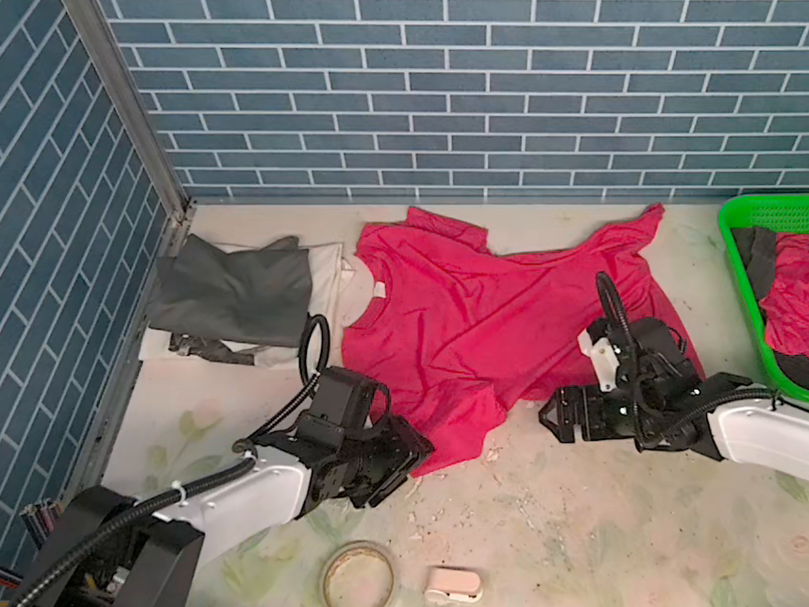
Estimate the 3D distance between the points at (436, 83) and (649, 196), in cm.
44.8
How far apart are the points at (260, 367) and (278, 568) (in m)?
0.284
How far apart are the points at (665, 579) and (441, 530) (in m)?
0.280
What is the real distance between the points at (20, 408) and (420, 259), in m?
0.572
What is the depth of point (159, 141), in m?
1.158
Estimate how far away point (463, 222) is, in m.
1.208
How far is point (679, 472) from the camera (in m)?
0.926
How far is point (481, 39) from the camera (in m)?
1.023
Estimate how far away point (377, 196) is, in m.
1.274
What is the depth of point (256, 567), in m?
0.843
